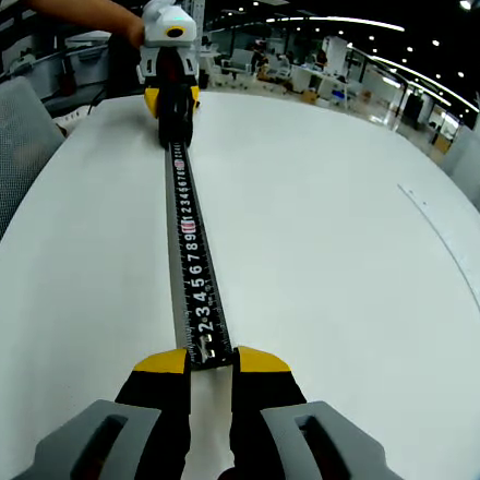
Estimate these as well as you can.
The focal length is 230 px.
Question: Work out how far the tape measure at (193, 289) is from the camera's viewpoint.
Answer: Approx. 15 cm.

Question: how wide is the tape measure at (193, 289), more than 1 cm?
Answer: Yes.

